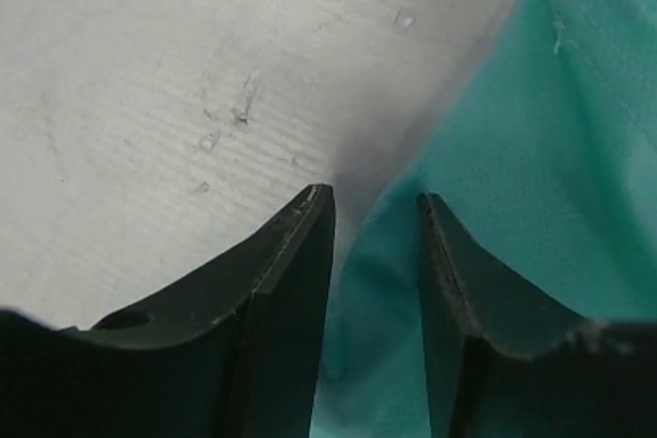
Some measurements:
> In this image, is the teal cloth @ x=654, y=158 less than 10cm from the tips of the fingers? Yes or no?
Yes
